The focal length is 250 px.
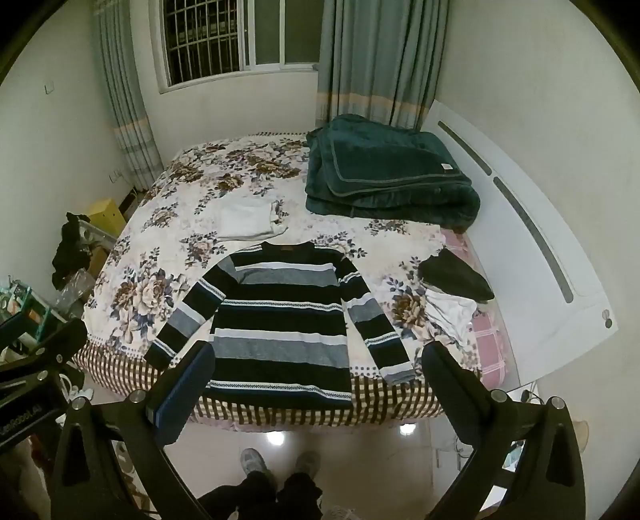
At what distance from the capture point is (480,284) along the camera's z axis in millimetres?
825

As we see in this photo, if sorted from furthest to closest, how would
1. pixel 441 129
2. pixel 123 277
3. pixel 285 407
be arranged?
pixel 441 129 > pixel 123 277 > pixel 285 407

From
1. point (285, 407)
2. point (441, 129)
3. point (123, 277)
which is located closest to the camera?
point (285, 407)

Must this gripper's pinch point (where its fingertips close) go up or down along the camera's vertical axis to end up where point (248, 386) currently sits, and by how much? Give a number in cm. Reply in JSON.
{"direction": "down", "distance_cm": 29.1}

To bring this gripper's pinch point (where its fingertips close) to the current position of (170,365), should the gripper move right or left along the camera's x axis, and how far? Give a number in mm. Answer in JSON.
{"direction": "left", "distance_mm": 487}

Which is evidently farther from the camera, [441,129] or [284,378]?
[441,129]

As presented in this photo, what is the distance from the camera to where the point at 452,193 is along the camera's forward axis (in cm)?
94.9

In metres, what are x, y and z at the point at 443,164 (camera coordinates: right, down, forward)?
(0.579, -0.515, 0.971)

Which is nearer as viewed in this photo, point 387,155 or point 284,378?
point 284,378

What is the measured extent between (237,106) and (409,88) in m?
1.322

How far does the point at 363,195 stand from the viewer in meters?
0.990

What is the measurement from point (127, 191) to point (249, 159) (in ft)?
5.266

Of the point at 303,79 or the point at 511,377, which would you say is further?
the point at 303,79

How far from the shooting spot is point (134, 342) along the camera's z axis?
0.692m

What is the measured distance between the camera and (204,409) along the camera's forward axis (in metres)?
0.630

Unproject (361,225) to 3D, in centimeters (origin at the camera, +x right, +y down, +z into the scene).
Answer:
(18.5, -21.9, 107.6)

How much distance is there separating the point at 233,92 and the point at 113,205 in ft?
4.280

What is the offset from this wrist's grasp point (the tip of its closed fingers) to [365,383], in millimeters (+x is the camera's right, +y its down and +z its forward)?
(136, 289, 555)

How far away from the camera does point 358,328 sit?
2.596 ft

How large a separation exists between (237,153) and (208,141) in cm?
69.7

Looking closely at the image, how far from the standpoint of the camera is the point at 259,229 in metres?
0.971

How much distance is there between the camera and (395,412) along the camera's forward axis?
65.9 cm

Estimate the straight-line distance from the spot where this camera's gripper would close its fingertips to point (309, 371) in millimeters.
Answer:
612

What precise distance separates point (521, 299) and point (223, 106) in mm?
2281

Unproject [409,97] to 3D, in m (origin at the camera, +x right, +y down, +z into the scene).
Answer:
(0.669, -1.312, 1.399)

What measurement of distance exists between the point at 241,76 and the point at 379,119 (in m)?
1.112

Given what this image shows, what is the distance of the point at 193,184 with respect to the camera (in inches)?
48.19
